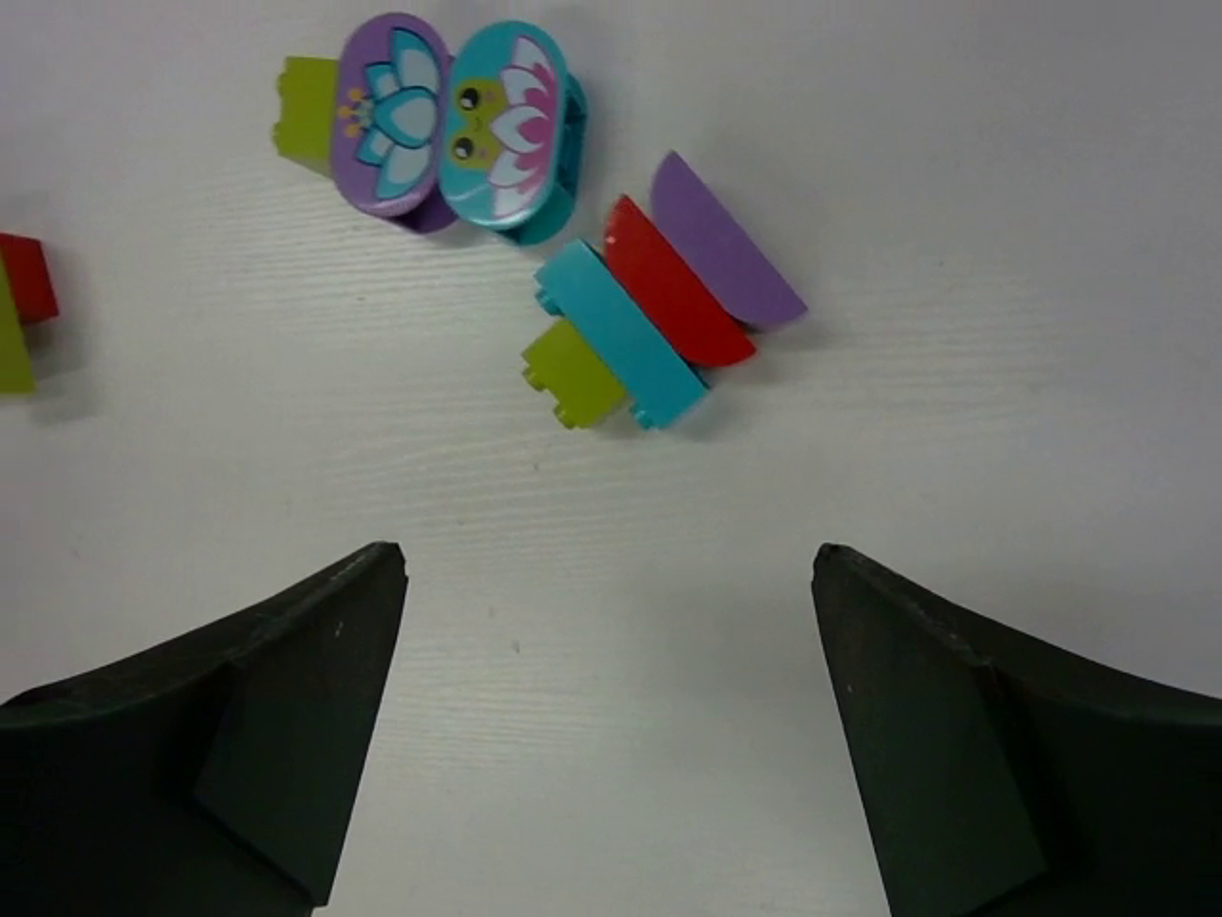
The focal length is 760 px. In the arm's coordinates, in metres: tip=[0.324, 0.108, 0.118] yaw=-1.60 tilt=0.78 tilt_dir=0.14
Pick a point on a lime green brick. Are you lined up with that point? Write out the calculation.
Lime green brick: at (308, 81)
Where the gripper would land if lowered vertically: (667, 485)
Error right in the picture ≈ -0.111 m
Error up in the picture ≈ 0.134 m
Picture right, in the arm's axes = (cos(yaw), sin(yaw)) = (cos(-1.60), sin(-1.60)) = (-0.029, -1.000)
Picture up, in the arm's axes = (-sin(yaw), cos(yaw)) = (1.000, -0.029)
Move = error right · picture right + error up · picture up = -0.111 · (-0.029, -1.000) + 0.134 · (1.000, -0.029) = (0.137, 0.107) m
Goal = tip + move = (0.324, 0.108) + (0.137, 0.107) = (0.461, 0.215) m
Distance to move = √(0.137² + 0.107²) = 0.174 m
Lined up (within 0.02 m)? 0.174 ≥ 0.02, so no
